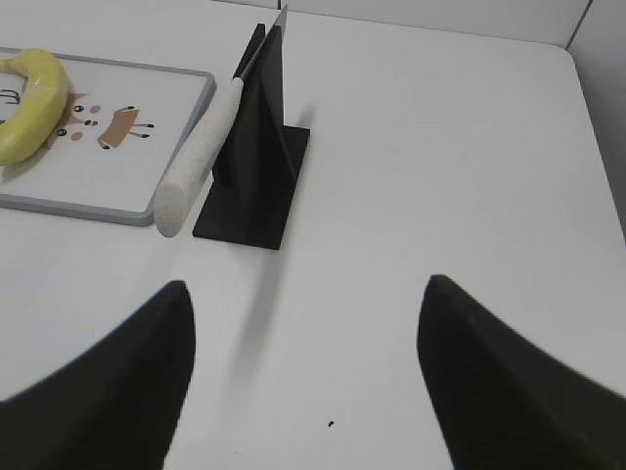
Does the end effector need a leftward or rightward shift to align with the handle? Left
